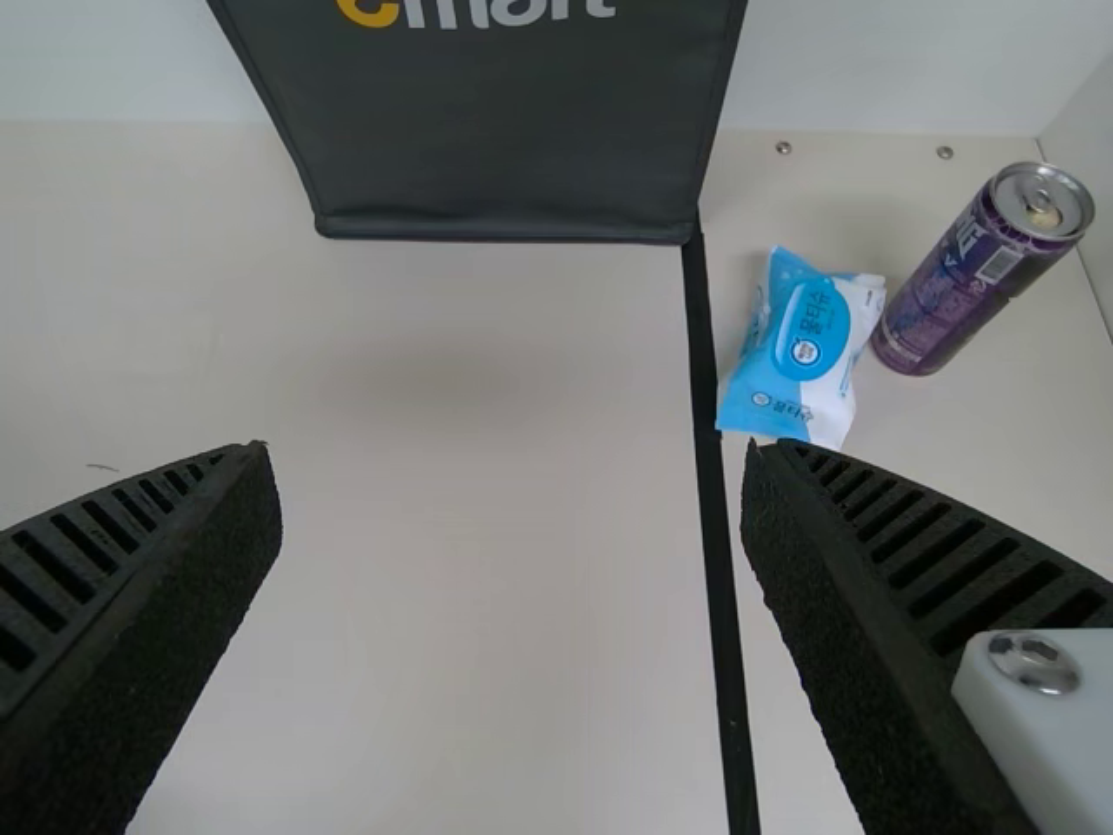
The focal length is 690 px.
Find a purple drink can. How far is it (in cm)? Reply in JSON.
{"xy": [1030, 216], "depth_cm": 36.3}
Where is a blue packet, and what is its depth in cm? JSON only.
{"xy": [813, 320], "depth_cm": 44.4}
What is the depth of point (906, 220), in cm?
55.5
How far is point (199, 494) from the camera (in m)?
0.094
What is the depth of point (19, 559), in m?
0.078
